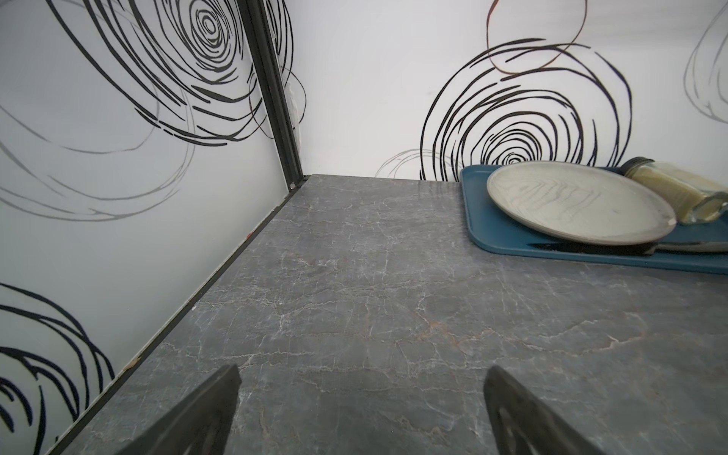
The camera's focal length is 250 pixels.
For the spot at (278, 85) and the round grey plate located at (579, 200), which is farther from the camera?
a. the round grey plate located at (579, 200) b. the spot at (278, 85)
b
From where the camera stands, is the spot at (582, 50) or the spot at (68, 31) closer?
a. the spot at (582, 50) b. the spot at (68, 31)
b
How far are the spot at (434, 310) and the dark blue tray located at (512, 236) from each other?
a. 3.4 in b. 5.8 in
b
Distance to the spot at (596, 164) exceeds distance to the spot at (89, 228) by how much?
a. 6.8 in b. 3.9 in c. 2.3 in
a
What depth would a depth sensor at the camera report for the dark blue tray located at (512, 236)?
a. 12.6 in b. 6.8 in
a
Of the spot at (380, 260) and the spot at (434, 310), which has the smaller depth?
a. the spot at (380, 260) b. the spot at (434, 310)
b
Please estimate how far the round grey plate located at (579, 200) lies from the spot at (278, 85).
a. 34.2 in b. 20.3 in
b
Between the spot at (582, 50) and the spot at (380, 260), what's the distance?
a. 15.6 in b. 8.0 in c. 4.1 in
a
